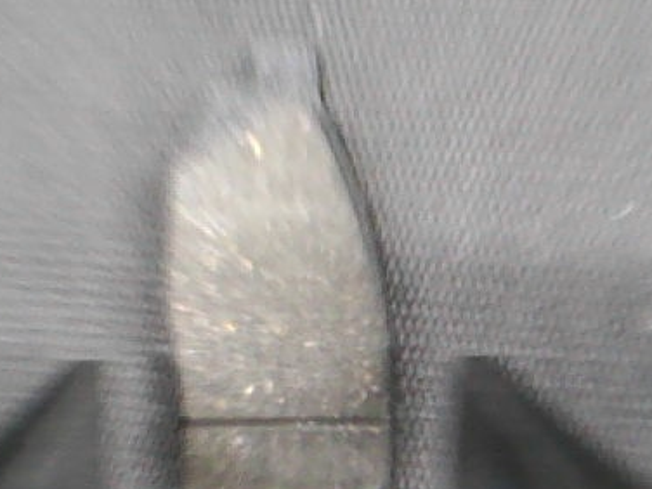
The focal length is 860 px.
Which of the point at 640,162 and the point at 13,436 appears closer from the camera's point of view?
the point at 13,436

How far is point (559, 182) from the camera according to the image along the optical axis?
6.06 inches

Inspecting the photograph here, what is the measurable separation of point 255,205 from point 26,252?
0.187ft

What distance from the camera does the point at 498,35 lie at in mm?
150

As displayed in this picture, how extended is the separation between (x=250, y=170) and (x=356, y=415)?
0.040 metres

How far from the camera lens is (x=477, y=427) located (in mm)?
105

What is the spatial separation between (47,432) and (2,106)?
3.15 inches

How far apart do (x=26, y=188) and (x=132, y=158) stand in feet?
0.069

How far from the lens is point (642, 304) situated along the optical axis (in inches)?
6.14

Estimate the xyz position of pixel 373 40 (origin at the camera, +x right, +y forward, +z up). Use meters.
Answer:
(0.008, 0.151, 0.036)

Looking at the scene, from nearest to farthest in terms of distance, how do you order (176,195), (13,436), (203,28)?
(13,436) < (176,195) < (203,28)

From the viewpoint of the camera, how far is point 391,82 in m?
0.152

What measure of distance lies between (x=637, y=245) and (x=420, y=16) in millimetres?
55

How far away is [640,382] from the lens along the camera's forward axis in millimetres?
158

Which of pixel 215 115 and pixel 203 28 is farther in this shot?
pixel 203 28

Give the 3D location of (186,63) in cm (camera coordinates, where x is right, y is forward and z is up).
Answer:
(-2.5, 15.2, 3.3)

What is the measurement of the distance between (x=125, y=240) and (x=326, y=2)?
0.057 m

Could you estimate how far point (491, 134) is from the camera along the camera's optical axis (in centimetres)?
15.3

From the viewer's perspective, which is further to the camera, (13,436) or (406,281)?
(406,281)

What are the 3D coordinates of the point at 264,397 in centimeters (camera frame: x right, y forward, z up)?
(-0.9, 12.9, -2.3)

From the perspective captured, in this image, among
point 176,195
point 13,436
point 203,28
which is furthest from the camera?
point 203,28

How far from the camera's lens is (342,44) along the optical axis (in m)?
0.151

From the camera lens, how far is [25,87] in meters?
0.154
